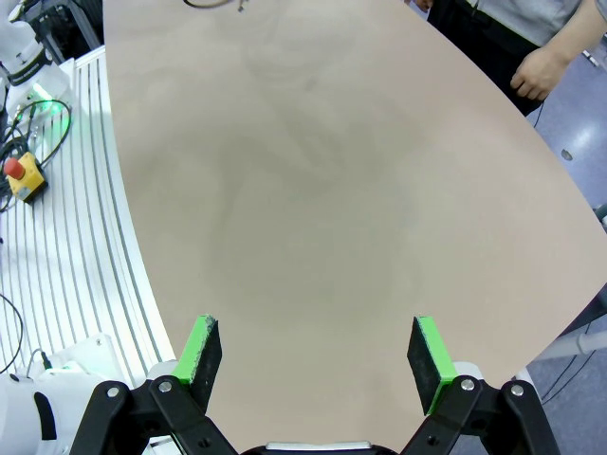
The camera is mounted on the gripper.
[request] Is it the case that the point at column 324, row 382 lies farther from the camera than the point at column 361, row 42?
[reply] no
[request] For this image, determine the depth of the point at column 215, row 121.
[reply] About 45.3 cm.
[request] depth of the point at column 211, row 408
[reply] Estimated at 31.8 cm.
